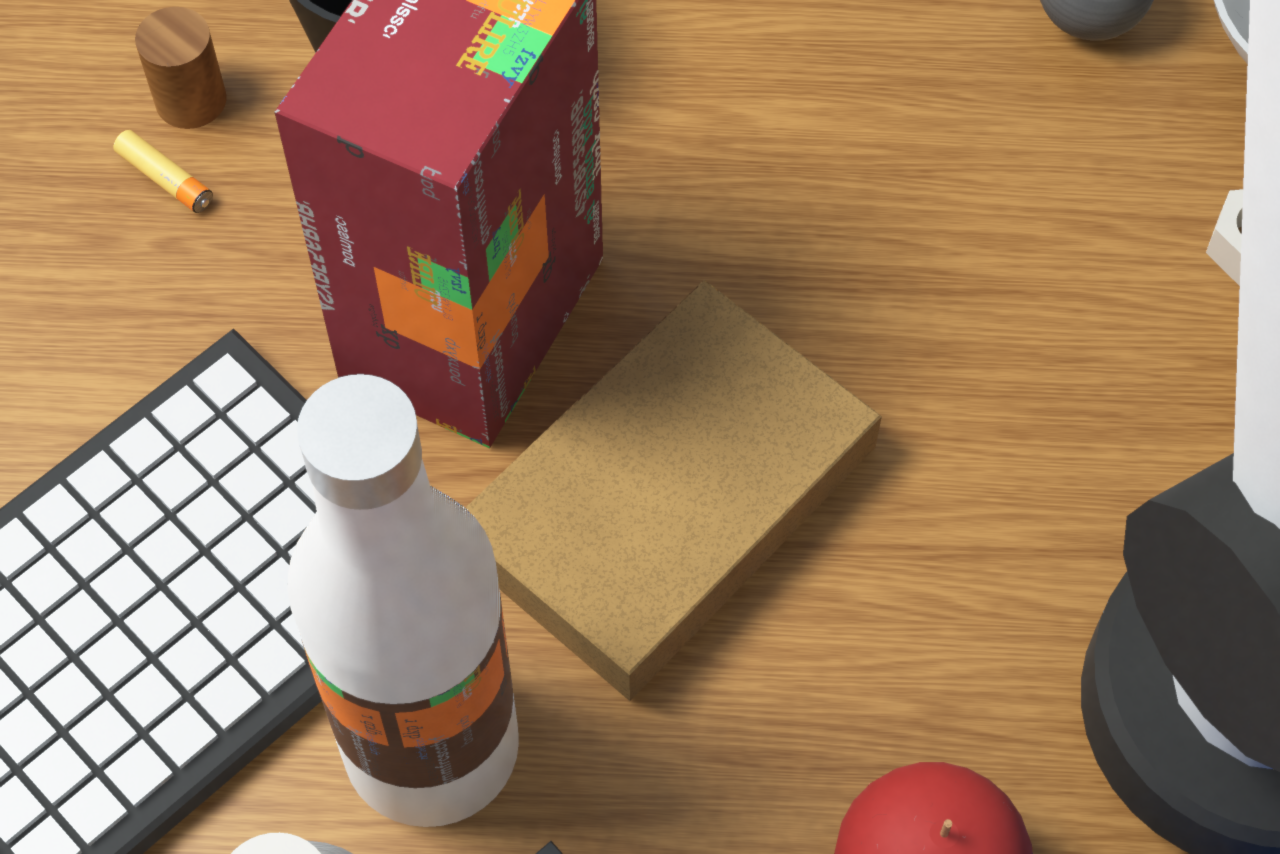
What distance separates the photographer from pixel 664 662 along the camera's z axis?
79.2 centimetres

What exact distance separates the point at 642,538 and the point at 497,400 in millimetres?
76

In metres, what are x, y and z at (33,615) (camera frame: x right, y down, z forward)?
(-0.208, 0.065, 0.789)

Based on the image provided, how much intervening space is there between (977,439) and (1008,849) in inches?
7.00

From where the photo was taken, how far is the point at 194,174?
0.889 metres

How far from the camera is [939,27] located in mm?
922

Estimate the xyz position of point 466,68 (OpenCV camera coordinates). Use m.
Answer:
(-0.053, -0.110, 0.703)

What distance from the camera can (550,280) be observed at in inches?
32.14

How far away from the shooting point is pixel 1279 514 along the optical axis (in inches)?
24.83

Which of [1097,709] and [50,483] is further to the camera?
[50,483]

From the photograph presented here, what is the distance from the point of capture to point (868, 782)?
0.775 metres

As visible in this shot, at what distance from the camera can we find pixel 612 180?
888 millimetres

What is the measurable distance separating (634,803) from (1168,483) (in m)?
0.227

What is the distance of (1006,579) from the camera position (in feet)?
2.658

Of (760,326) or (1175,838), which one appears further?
(760,326)

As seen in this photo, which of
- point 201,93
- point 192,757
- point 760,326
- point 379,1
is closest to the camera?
point 379,1

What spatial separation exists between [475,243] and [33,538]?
0.202 m
